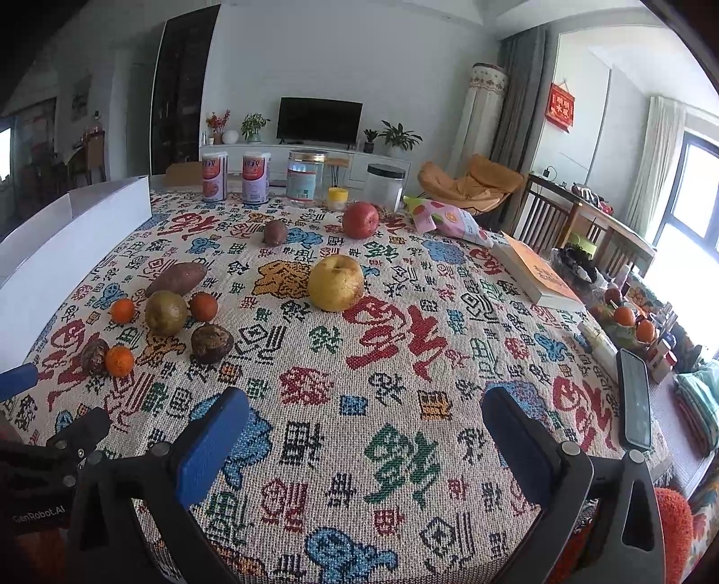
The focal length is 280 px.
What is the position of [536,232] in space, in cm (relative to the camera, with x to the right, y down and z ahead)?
(141.1, -62.6, 187.4)

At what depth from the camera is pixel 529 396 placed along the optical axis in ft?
0.848

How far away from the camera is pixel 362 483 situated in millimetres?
174

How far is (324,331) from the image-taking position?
0.293 meters

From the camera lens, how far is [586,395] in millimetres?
268

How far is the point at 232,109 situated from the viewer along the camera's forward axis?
7.295 ft

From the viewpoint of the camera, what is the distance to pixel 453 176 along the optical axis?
252.3 cm

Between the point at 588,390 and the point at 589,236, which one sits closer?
the point at 588,390

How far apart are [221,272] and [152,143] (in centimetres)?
362.3

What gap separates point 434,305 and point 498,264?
0.266 m

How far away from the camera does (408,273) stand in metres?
0.422

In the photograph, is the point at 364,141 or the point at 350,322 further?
the point at 364,141

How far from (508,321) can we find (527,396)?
0.134 meters

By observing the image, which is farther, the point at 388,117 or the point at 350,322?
the point at 388,117

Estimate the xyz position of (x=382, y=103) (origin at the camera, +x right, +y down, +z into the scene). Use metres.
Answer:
(0.201, -2.132, 2.295)

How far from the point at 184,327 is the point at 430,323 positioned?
287mm

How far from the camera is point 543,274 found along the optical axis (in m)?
0.459

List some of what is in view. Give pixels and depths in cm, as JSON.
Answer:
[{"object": "small brown fruit", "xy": [274, 232], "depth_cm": 39.6}, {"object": "jars", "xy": [306, 176], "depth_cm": 54.2}]
